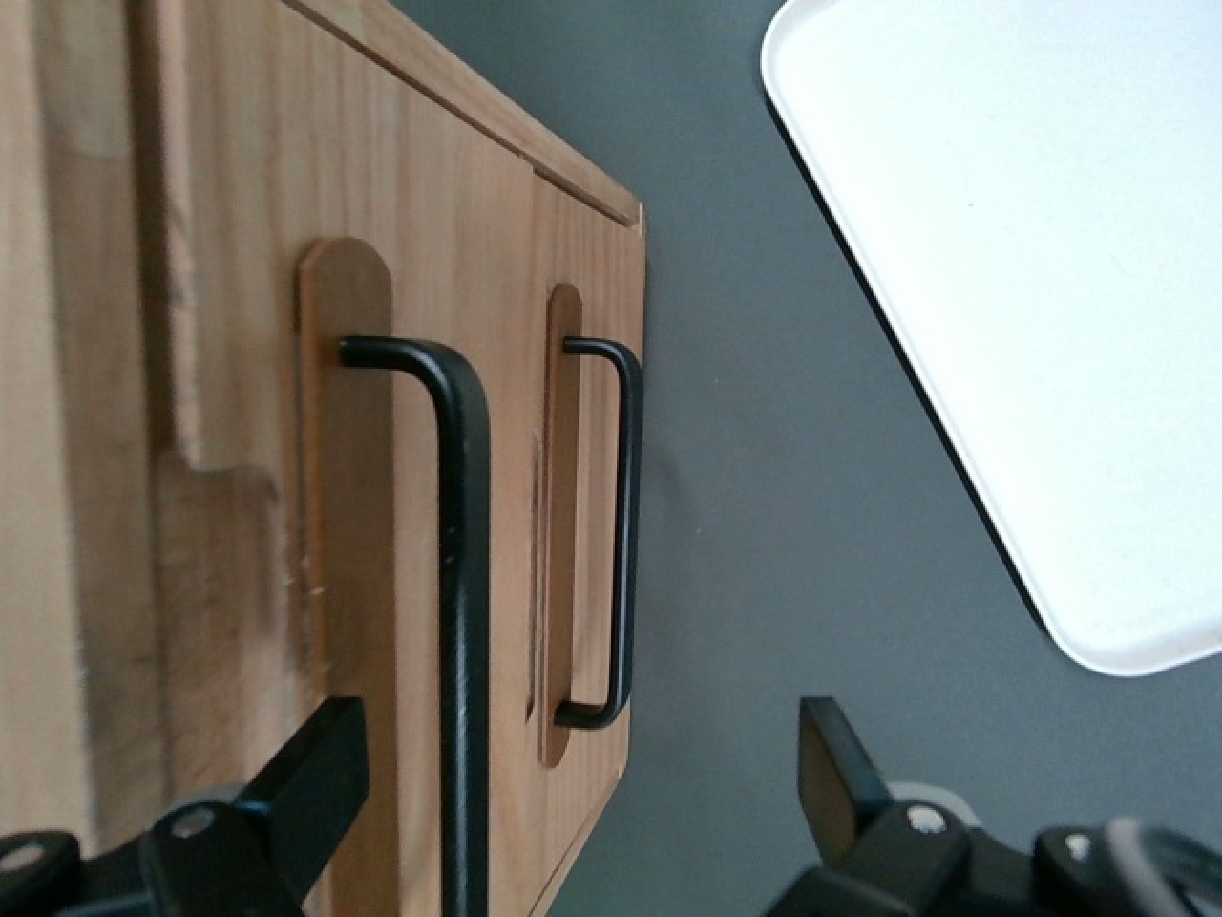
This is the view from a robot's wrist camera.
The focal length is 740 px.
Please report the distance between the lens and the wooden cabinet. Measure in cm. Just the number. 14
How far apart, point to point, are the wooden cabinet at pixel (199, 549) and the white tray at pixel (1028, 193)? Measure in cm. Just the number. 39
